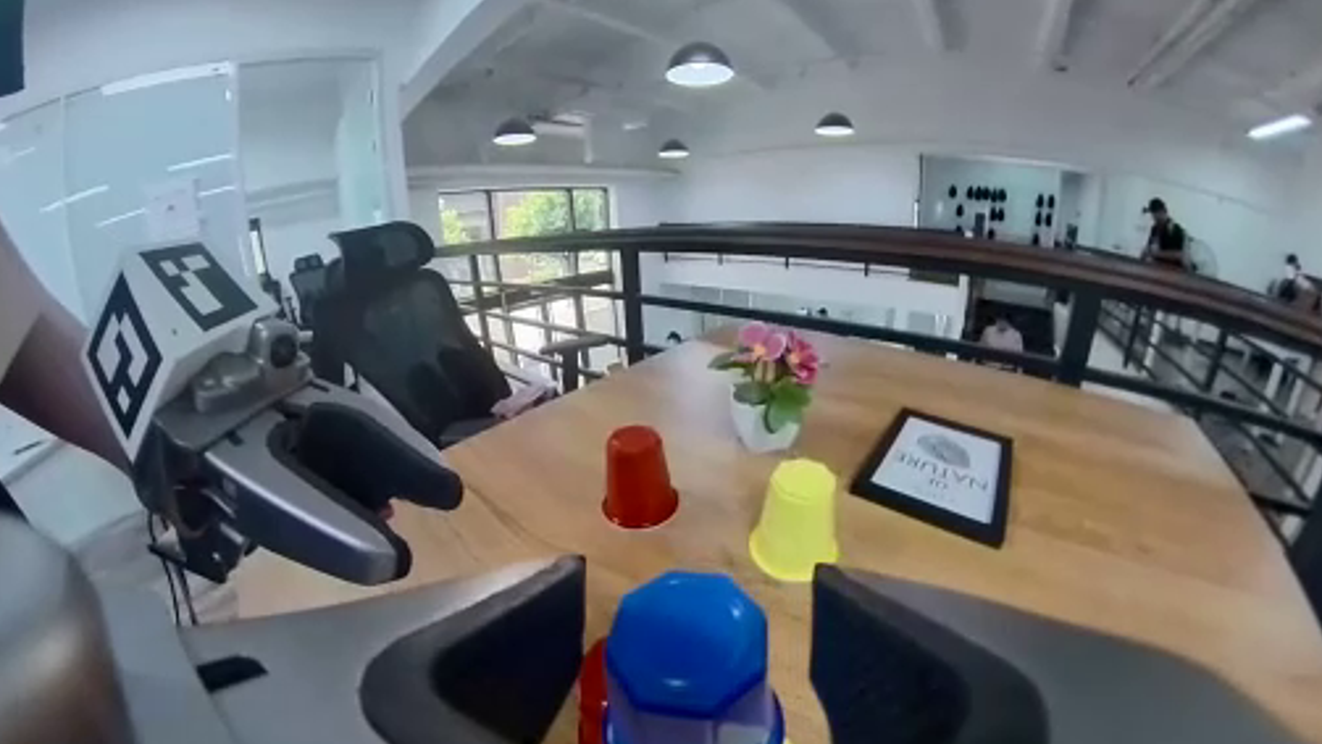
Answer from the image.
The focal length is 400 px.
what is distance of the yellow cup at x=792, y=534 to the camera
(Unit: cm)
28 centimeters
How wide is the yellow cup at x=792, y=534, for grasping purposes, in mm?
56 millimeters
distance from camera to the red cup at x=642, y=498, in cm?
34 centimeters
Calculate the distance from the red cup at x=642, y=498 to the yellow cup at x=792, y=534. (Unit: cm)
13 centimeters
